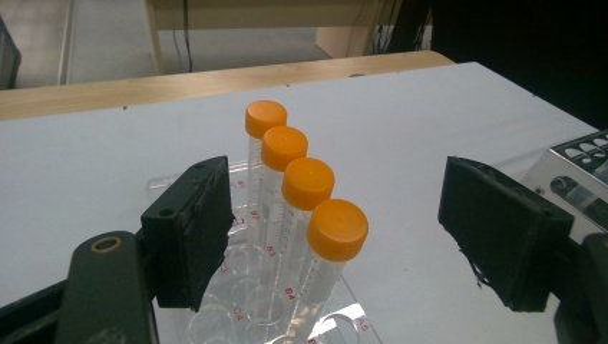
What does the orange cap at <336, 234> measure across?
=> Just about 0.020m.
